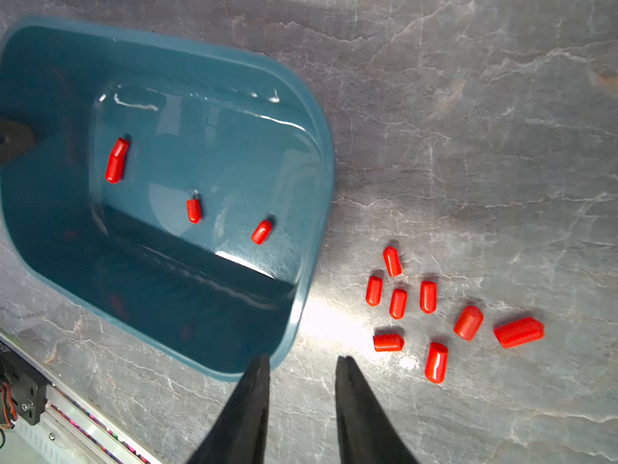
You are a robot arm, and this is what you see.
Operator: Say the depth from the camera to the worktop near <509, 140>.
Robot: 5.9 in.
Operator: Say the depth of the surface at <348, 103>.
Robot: 6.8 in.
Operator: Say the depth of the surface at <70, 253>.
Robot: 8.6 in.
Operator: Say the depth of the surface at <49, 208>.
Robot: 8.3 in.
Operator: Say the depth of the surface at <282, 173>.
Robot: 7.4 in.
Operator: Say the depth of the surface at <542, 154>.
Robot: 5.8 in.
